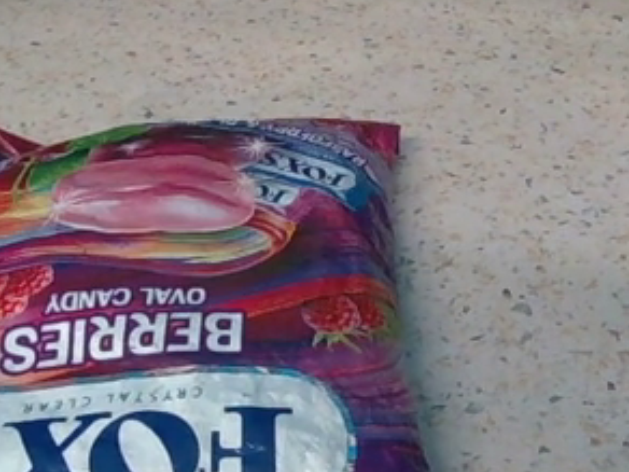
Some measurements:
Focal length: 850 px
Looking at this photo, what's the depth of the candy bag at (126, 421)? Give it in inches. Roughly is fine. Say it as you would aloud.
seven inches

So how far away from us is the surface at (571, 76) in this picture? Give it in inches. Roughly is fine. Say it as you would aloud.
twelve inches

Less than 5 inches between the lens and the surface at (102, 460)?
no

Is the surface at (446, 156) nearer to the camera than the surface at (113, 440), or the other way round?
the surface at (113, 440)

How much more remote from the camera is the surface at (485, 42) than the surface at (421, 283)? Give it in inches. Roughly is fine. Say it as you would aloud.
four inches

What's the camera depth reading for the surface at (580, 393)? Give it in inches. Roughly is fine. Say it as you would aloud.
eight inches

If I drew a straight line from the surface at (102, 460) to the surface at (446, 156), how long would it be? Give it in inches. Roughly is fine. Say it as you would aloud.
six inches

